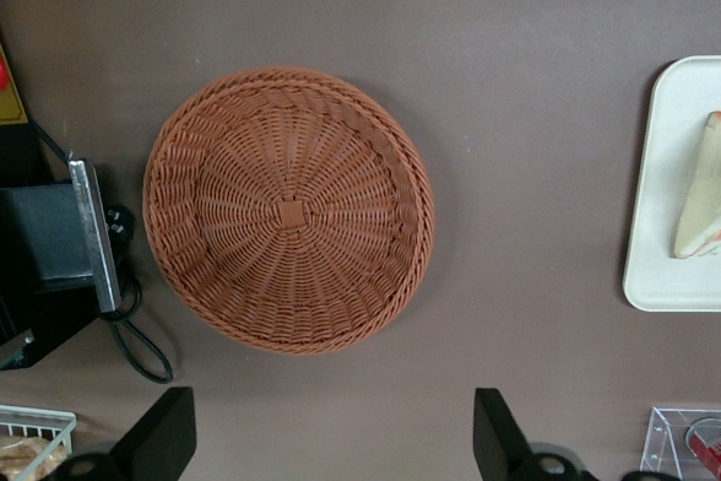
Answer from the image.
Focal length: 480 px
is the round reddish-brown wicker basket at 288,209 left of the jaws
yes
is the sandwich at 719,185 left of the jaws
no
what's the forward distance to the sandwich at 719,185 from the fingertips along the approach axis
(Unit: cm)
about 29 centimeters
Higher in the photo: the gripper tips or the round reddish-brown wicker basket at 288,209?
the round reddish-brown wicker basket at 288,209
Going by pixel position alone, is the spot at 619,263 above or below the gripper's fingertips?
above
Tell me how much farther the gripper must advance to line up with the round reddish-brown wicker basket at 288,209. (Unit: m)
about 0.36 meters
